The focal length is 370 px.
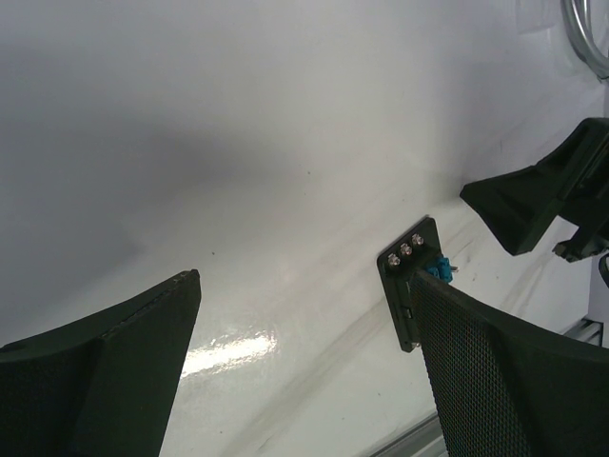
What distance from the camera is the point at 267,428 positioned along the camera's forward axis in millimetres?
213

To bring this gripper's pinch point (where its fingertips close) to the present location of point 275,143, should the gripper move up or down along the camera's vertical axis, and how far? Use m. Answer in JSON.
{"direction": "up", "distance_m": 0.065}

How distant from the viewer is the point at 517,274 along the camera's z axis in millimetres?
416

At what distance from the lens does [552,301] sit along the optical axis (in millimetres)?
493

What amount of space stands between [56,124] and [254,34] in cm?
10.3

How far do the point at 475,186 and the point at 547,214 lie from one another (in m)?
0.07

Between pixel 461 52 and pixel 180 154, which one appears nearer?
pixel 180 154

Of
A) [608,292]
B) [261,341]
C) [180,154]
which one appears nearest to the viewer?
[180,154]

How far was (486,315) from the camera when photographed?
9.2 cm

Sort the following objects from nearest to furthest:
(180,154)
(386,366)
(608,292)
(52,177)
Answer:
(52,177) → (180,154) → (386,366) → (608,292)

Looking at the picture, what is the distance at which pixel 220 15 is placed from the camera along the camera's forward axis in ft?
0.58

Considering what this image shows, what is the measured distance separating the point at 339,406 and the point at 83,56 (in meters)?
0.24

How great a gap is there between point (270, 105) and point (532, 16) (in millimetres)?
360

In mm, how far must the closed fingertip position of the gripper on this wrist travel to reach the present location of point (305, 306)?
79

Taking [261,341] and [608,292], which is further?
[608,292]

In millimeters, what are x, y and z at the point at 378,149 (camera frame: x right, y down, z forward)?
(50, -55, 254)

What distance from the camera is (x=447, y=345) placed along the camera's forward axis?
0.11 m

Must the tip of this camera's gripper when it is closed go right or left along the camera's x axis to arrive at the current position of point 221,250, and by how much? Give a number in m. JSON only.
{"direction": "left", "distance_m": 0.035}

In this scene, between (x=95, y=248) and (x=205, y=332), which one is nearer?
(x=95, y=248)

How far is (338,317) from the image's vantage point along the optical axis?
0.24 m

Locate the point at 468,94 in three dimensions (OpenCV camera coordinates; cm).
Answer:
(14.3, -11.8, 32.2)

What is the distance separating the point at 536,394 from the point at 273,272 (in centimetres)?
15.6

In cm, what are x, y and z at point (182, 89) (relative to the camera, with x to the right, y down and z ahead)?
(-5.5, -6.4, 16.8)

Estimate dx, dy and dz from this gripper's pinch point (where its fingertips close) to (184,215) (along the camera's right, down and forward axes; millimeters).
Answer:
(-50, -25, 23)

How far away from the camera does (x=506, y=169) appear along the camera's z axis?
380 millimetres

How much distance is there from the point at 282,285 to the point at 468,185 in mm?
195

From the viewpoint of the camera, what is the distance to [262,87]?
0.19m
